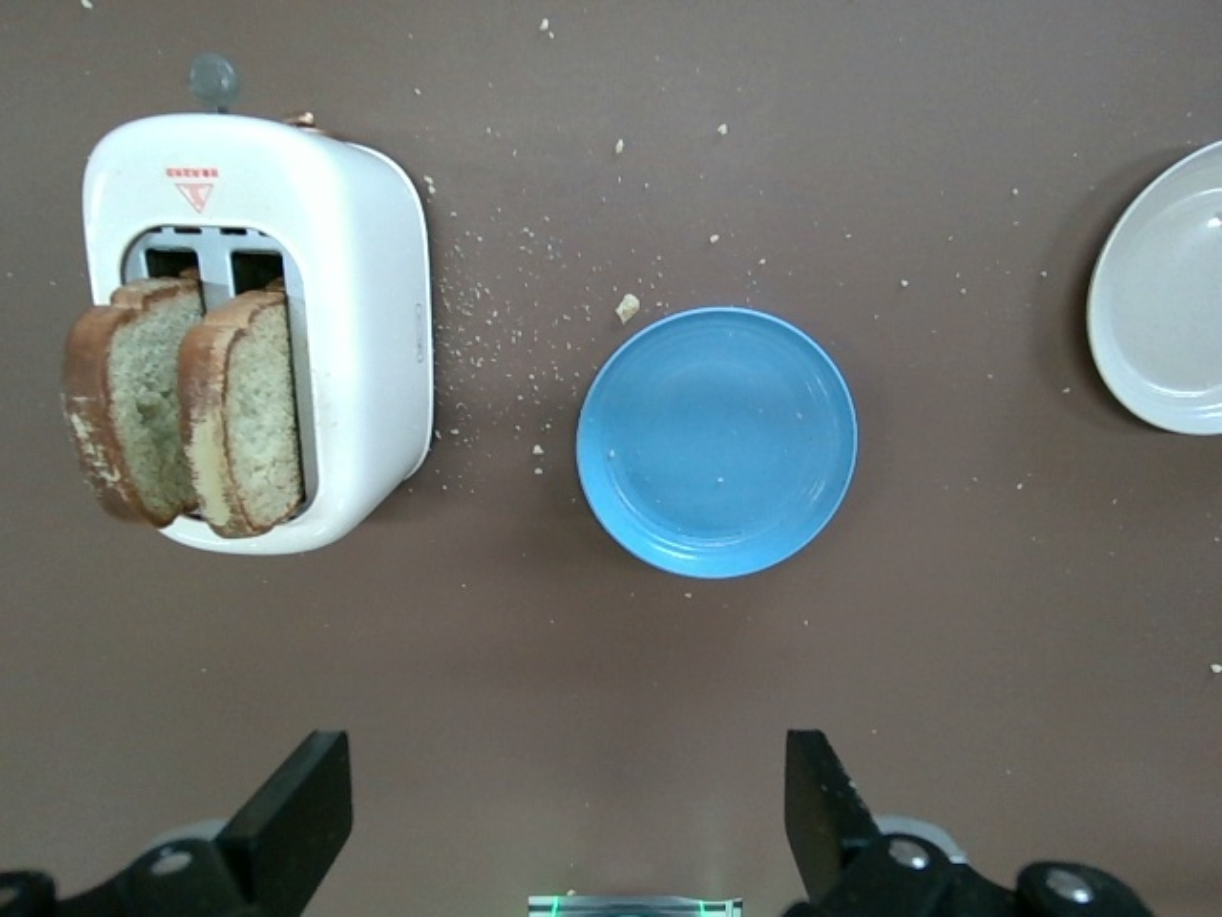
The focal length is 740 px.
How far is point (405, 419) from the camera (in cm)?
45.6
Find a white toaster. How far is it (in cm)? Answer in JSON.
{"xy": [365, 344], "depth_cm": 38.3}
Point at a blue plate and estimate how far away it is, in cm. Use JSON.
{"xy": [716, 442], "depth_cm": 53.7}
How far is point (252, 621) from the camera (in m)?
0.586
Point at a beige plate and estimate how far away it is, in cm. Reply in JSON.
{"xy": [1169, 298], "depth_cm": 50.1}
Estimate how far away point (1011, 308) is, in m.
0.516
